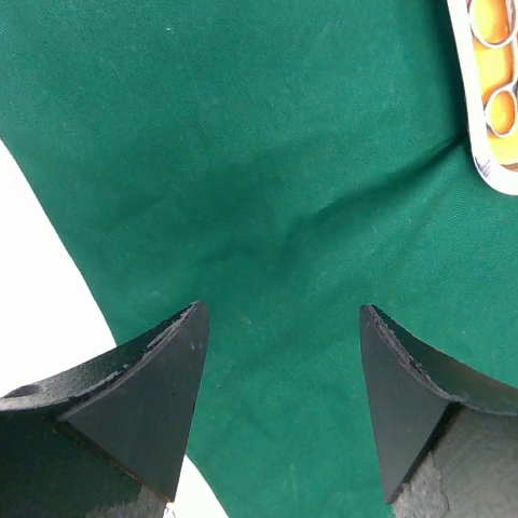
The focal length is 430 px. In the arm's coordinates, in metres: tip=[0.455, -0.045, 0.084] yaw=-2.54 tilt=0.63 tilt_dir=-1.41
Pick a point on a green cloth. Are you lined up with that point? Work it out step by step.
Green cloth: at (259, 159)
Going straight down, the gripper lands at: (254, 263)
Offset right in the image ~ 0.005 m
Offset up in the image ~ 0.048 m
Image right, in the arm's axes = (cos(yaw), sin(yaw)) = (cos(-2.54), sin(-2.54)) = (-0.824, -0.566)
Image up, in the arm's axes = (-sin(yaw), cos(yaw)) = (0.566, -0.824)
Move = offset right * image right + offset up * image up = 0.005 * (-0.824, -0.566) + 0.048 * (0.566, -0.824) = (0.023, -0.042) m
Target = tip + move = (0.455, -0.045) + (0.023, -0.042) = (0.478, -0.087) m
Length of the move = sqrt(0.023**2 + (-0.042)**2) = 0.048 m
Lined up (within 0.02 m)? 0.048 >= 0.02, so no
